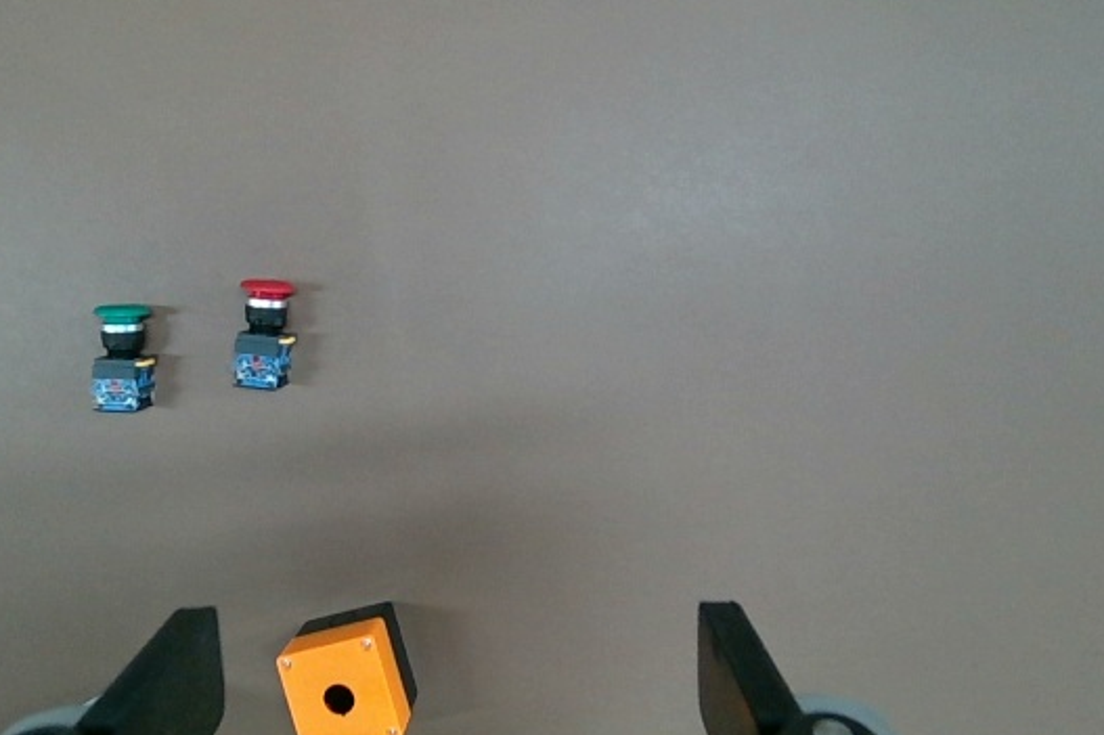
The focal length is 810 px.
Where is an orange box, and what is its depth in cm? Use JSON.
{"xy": [348, 681], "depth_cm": 55.5}
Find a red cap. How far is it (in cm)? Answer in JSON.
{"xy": [260, 287], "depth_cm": 59.0}
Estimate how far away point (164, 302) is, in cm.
61.8
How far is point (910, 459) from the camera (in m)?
0.585
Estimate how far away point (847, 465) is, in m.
0.588
